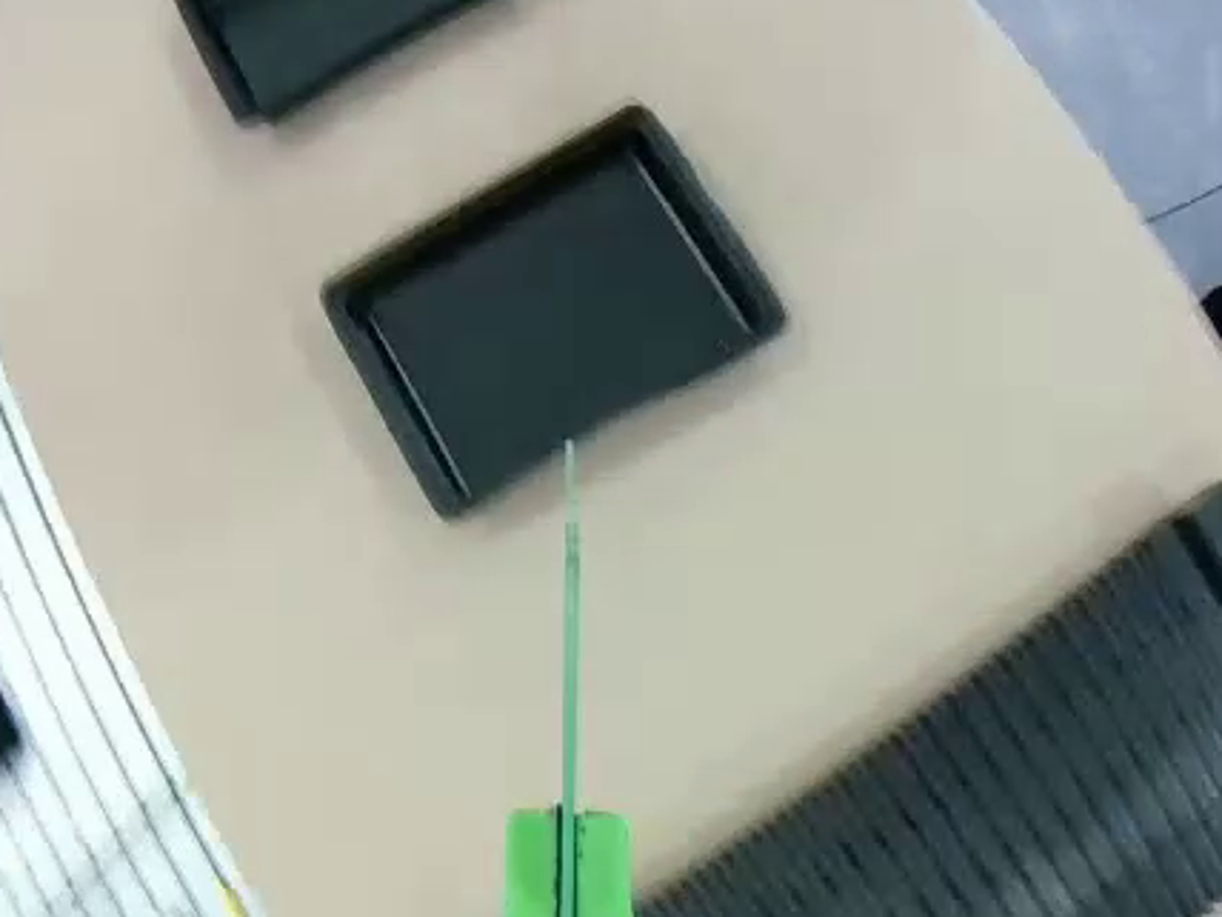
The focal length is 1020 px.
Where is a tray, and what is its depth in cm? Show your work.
Position in the image: (592, 284)
Endpoints: (378, 405), (718, 211)
Apparent size = sqrt((718 - 378)^2 + (405 - 211)^2) = 391 px
Real size ≈ 19.1 cm
Depth = focal length * real size / apparent size = 1020 * 19.1 / 391 = 49.8 cm
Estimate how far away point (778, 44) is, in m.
0.495
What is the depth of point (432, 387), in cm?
51.0
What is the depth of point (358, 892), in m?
0.507
